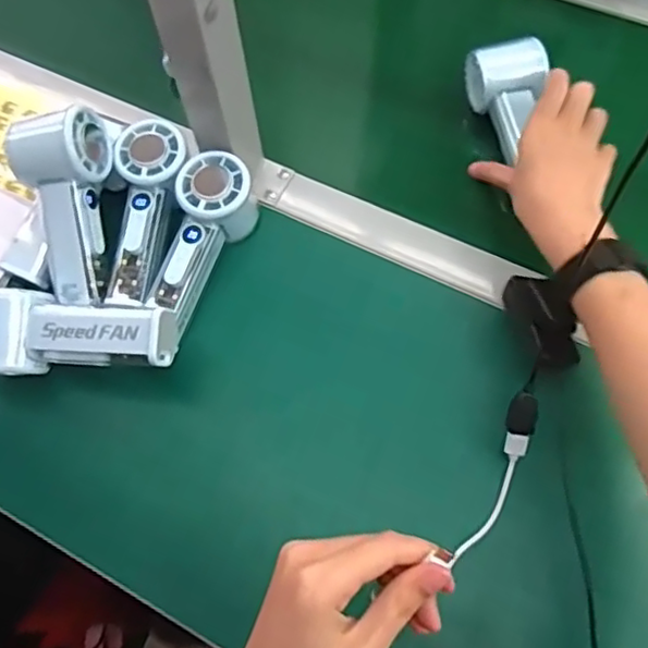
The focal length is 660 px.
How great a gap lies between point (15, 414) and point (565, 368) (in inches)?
15.65

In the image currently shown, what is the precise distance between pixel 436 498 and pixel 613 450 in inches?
4.82

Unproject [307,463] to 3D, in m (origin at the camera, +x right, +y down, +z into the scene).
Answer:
(-0.012, 0.099, 0.498)

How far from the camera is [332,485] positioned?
490mm

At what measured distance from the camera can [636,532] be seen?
44.0 centimetres

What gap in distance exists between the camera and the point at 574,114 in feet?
1.616

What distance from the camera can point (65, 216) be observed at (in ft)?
1.600

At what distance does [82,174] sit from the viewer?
0.484 metres

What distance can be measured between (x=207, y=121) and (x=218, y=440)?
0.242m

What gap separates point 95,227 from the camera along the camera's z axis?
50.1 cm

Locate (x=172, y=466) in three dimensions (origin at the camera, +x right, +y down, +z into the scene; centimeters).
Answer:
(-11.1, 10.1, 49.5)

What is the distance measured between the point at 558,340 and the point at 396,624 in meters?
0.226

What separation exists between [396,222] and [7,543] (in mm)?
493

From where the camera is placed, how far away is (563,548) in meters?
0.447

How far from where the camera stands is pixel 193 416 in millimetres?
510

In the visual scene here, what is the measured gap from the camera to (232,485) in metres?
0.491

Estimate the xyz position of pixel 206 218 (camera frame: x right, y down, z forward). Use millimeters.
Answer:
(-89, -83, 494)

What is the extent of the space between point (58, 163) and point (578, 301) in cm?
37.8
